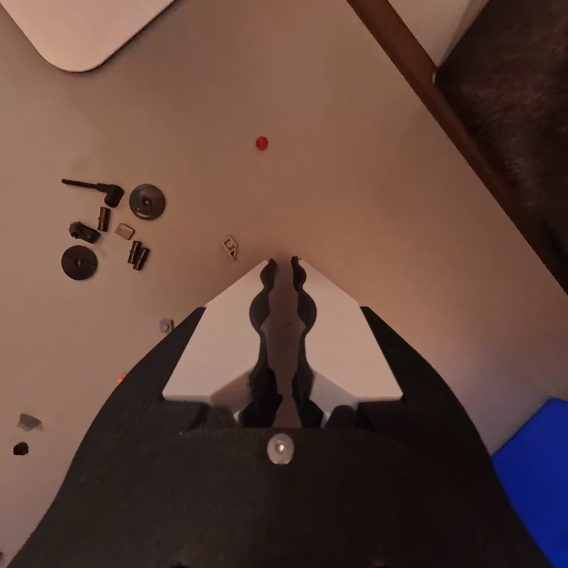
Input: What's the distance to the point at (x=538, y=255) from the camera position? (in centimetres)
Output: 15.8 cm
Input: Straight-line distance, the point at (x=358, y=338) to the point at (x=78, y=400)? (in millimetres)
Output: 207 mm
